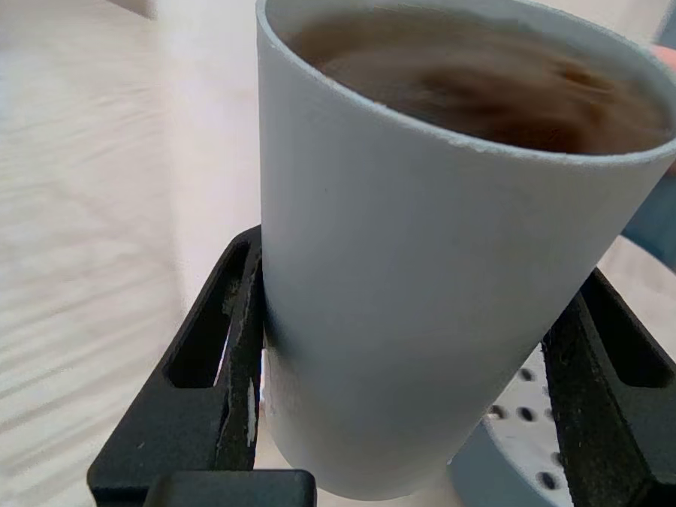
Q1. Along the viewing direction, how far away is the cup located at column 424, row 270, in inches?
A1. 2.4

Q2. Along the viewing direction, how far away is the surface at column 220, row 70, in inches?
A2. 6.2

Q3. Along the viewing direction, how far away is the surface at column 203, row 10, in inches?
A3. 6.0

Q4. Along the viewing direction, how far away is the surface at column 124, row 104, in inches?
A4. 21.4

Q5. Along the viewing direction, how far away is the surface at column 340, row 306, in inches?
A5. 2.9

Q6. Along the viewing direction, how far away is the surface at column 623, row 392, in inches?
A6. 2.8

